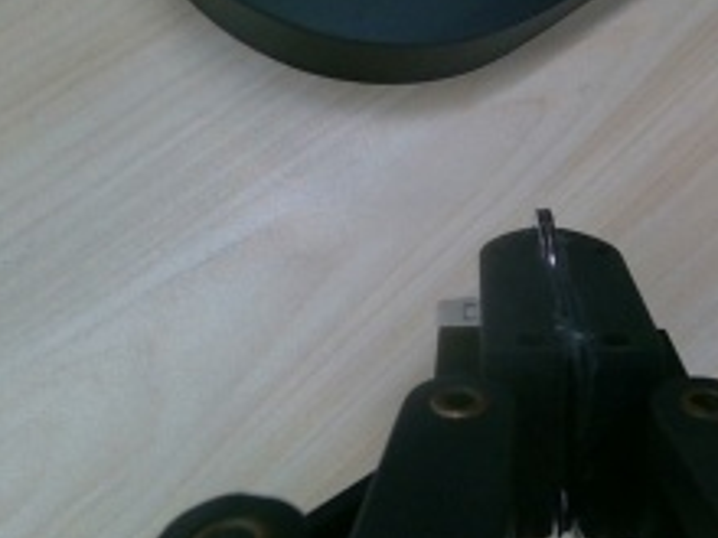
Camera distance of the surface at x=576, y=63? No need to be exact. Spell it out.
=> twenty-one centimetres
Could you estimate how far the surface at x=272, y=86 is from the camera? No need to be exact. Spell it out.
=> twenty-one centimetres
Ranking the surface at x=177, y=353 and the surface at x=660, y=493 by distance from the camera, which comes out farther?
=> the surface at x=177, y=353
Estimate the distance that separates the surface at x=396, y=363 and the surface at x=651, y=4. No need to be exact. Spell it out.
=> fourteen centimetres
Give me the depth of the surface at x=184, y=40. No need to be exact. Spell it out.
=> twenty-one centimetres
